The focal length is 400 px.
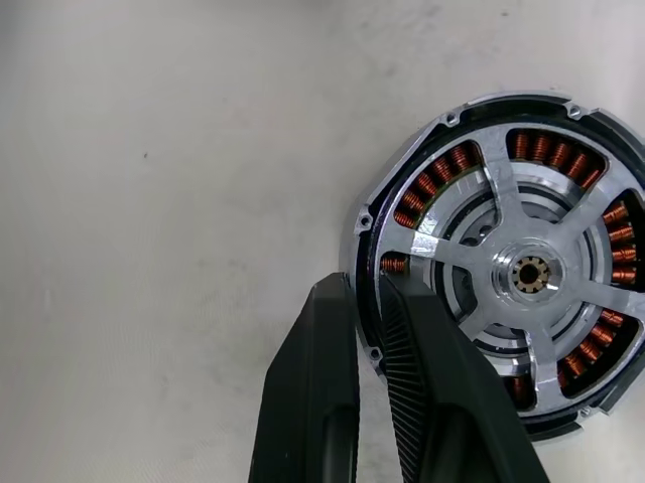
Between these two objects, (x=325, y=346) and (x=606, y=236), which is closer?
(x=325, y=346)

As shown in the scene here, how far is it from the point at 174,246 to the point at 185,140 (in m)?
0.030

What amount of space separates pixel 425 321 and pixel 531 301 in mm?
40

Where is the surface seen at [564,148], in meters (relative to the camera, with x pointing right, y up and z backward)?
(0.060, 0.024, -0.097)

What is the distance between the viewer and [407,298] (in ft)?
0.252

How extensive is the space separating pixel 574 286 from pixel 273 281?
0.256ft

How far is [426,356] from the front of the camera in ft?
0.209

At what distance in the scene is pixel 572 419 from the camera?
0.099m

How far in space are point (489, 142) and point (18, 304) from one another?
4.92 inches

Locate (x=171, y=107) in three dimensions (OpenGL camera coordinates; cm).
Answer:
(-4.1, 3.8, -11.0)

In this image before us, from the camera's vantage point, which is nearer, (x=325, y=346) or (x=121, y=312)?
(x=325, y=346)

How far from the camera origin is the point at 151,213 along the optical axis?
109mm

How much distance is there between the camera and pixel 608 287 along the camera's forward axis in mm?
96

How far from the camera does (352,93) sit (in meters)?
0.122

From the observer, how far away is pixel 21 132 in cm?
10.0

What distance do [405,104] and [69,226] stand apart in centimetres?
10.3

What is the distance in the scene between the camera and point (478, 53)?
133 millimetres

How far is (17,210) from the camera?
0.100 m

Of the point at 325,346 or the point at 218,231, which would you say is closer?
the point at 325,346

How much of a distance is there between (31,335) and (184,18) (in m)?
0.095

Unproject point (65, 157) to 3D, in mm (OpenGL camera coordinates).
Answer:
(-67, 23, -103)
